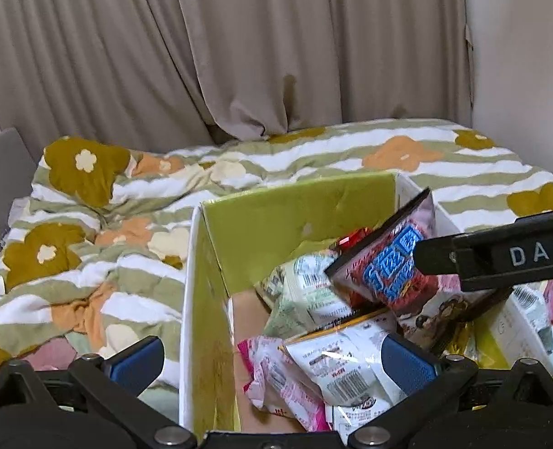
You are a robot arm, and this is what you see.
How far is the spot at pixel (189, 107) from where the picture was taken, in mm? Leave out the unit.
1328
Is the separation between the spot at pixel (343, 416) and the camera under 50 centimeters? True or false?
True.
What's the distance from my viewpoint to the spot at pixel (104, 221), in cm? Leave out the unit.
101
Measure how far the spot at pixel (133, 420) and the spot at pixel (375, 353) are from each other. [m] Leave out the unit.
0.21
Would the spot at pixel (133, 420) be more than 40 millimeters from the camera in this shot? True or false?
True.
